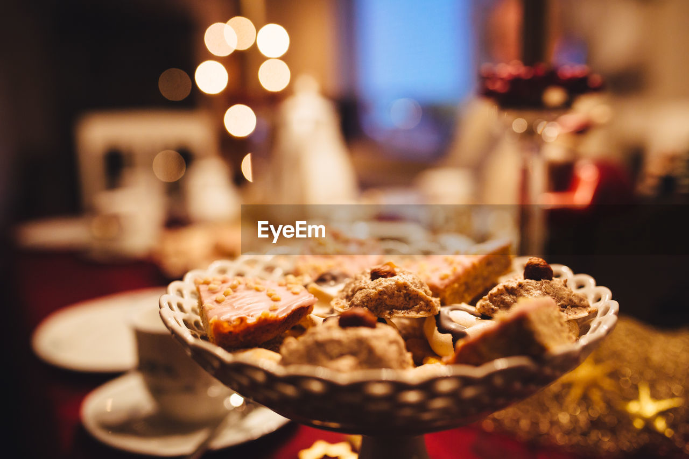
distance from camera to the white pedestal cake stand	28.3 cm
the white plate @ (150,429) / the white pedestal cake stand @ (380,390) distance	24.9 cm
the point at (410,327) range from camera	38.1 cm
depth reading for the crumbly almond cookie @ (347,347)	31.3 cm
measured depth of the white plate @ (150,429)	46.9 cm
